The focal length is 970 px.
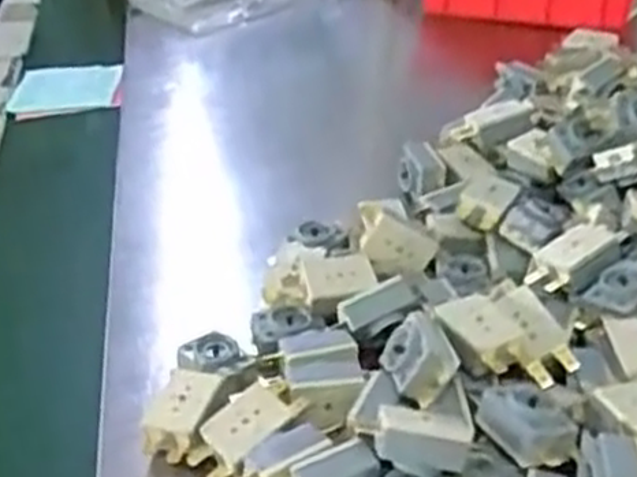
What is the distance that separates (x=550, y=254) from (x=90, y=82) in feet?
1.718

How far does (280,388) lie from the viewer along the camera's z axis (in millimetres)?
460

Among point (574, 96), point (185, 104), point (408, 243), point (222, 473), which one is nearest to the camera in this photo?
point (222, 473)

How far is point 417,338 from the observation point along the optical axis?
451 mm

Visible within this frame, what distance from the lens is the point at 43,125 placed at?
0.841m

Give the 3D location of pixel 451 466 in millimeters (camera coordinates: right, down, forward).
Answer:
(57, 98, 417)

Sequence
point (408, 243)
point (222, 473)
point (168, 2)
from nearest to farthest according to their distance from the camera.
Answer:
point (222, 473) → point (408, 243) → point (168, 2)

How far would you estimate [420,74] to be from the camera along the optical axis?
0.965m

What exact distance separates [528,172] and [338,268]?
18.2cm

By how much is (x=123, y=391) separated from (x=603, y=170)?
31.2cm

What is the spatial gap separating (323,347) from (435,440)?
0.303ft

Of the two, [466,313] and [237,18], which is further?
[237,18]

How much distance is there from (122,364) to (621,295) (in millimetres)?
263

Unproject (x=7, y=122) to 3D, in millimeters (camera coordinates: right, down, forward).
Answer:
(-271, -101, 833)

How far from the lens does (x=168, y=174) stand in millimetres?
673

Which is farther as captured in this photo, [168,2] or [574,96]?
[168,2]

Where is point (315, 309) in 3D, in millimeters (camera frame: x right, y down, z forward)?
(-2, 37, 509)

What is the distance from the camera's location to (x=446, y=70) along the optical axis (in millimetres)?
962

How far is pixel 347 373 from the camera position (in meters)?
0.474

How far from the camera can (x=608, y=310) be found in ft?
1.649

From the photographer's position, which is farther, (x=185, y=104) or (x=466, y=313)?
(x=185, y=104)

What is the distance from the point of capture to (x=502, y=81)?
0.798 metres

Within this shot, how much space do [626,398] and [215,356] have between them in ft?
0.639
